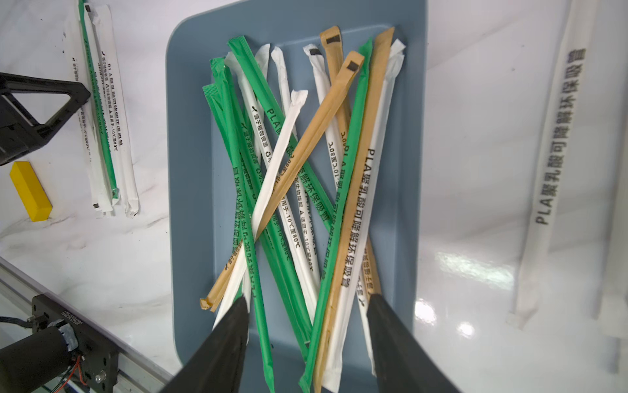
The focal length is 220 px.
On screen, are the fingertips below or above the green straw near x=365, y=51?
The fingertips appear below the green straw near x=365, y=51 in the photo.

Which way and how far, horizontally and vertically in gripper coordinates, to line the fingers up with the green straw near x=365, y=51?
Move the gripper 3.6 cm to the right and 10.0 cm up.

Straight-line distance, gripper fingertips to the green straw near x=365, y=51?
Distance is 14.9 cm.

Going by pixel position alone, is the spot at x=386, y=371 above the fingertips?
No.

